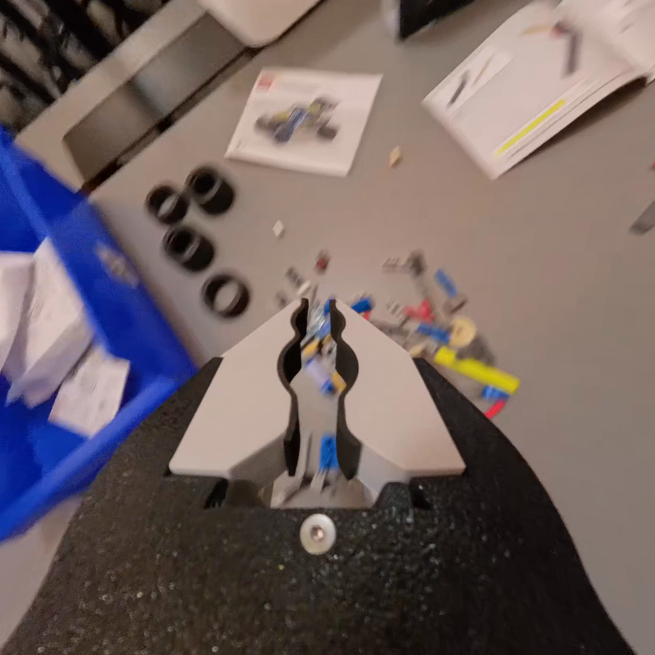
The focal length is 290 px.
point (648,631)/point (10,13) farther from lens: point (10,13)
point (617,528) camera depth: 17.9 centimeters
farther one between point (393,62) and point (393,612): point (393,62)
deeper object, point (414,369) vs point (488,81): point (488,81)
